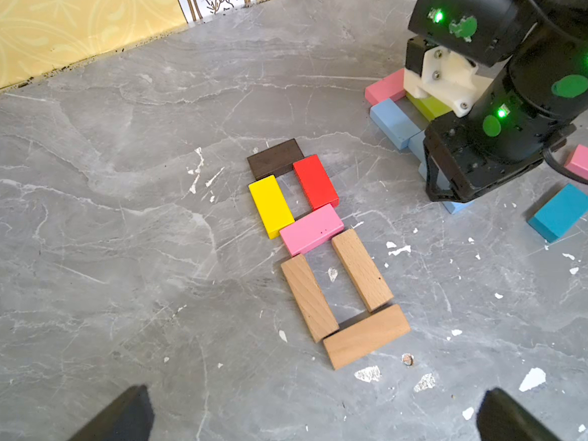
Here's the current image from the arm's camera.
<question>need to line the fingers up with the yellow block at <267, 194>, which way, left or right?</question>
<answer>left</answer>
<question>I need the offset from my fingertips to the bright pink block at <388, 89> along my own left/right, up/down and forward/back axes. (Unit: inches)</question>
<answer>3.8 inches to the right, 1.1 inches up, 14.5 inches forward</answer>
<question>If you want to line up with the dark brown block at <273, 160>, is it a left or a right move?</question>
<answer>left</answer>
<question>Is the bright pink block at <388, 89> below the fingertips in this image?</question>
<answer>no</answer>
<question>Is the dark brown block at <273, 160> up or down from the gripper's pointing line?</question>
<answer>down</answer>
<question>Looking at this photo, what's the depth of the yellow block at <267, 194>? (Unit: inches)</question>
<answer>14.1 inches</answer>
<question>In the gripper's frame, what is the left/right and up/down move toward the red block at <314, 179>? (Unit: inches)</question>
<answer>0.2 inches to the right, 1.8 inches down</answer>
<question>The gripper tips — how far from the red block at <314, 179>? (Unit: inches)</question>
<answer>11.1 inches</answer>
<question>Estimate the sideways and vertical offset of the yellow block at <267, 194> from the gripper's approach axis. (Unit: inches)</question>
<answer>1.7 inches to the left, 2.2 inches down</answer>
